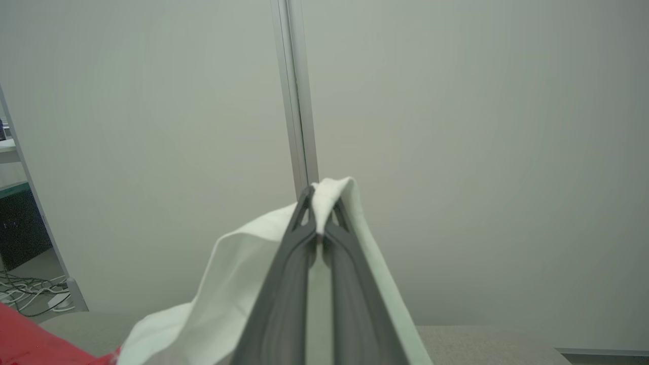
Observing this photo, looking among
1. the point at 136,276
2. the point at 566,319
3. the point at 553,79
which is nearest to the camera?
the point at 553,79

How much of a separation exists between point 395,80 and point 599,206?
0.586 meters

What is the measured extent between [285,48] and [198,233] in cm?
60.2

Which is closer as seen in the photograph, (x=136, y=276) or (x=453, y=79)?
(x=453, y=79)

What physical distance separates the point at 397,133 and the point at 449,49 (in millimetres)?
213

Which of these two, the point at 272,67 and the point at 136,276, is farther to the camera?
the point at 136,276

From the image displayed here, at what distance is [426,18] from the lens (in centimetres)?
53.7

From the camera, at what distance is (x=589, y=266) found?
2.003 ft

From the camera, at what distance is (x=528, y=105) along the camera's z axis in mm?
546

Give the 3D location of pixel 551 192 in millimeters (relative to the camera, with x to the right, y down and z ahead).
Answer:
(553, 33, 583)

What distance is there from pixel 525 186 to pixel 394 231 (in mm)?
333

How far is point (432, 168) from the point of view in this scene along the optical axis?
616 millimetres

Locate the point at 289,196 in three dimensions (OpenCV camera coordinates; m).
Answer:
(-0.097, 0.048, 0.700)

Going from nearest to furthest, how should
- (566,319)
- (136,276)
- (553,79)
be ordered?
(553,79) < (566,319) < (136,276)

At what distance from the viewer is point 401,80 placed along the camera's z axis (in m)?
0.577

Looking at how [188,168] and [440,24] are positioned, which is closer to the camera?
[440,24]

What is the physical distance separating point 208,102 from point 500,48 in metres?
0.715

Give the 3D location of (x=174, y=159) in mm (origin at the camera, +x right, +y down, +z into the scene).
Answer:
(-441, -57, 726)

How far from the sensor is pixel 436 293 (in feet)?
2.296

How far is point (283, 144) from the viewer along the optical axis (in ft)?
2.182

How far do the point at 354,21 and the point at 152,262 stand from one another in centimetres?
96.2

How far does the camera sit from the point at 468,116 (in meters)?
0.573

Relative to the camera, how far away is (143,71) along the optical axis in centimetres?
68.0
